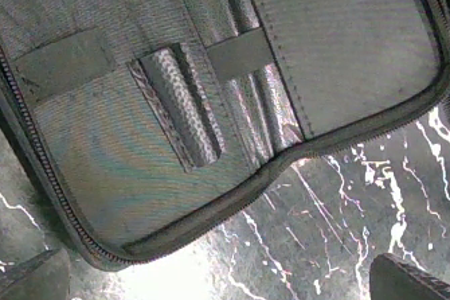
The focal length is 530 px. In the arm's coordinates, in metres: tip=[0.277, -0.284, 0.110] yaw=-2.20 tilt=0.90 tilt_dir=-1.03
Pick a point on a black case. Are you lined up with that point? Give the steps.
Black case: at (179, 32)
Where the gripper would land if it went straight down: (133, 232)
Error right in the picture: about 0.022 m
Error up in the picture: about 0.087 m
Picture right, in the arm's axes = (cos(yaw), sin(yaw)) = (cos(-2.20), sin(-2.20)) = (-0.589, -0.808)
Picture up, in the arm's axes = (-sin(yaw), cos(yaw)) = (0.808, -0.589)
Move = error right * picture right + error up * picture up = 0.022 * (-0.589, -0.808) + 0.087 * (0.808, -0.589) = (0.057, -0.069) m
Target = tip + move = (0.277, -0.284) + (0.057, -0.069) = (0.334, -0.353) m
Length of the move = sqrt(0.057^2 + (-0.069)^2) = 0.089 m
Lined up (within 0.02 m)? 0.089 >= 0.02, so no
